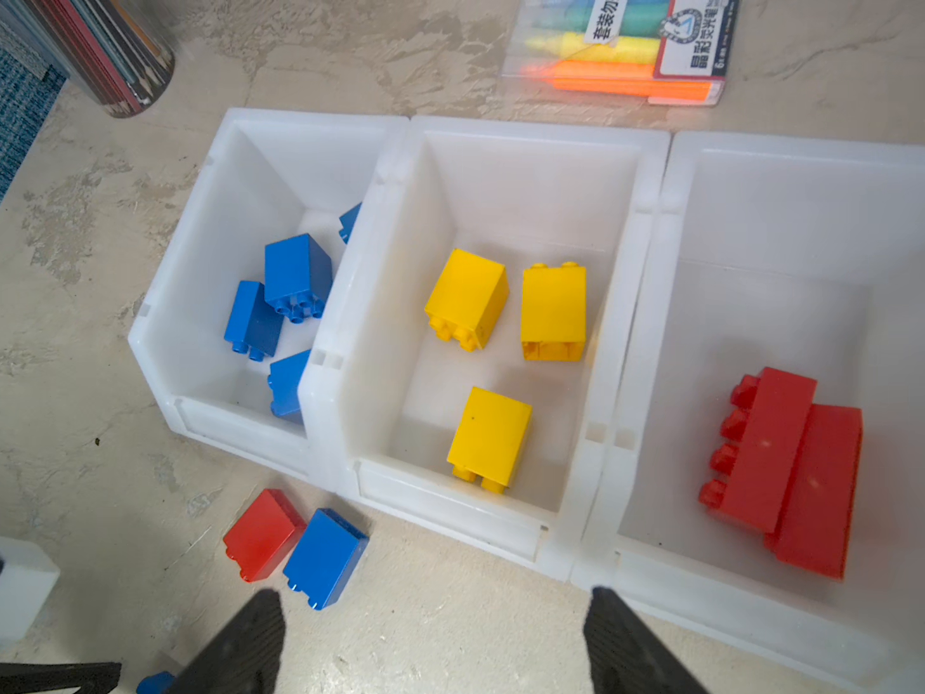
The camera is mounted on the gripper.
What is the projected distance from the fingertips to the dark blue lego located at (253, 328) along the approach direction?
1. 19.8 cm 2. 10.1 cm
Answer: 1
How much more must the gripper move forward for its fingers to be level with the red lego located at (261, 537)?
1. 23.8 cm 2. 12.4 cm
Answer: 2
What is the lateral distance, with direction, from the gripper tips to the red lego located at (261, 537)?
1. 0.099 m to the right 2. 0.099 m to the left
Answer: 2
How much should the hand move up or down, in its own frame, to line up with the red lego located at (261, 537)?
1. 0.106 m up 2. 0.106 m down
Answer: 2
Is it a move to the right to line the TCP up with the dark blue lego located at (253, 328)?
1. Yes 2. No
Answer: 2
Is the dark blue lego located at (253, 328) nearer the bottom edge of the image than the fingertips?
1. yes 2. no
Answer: 2
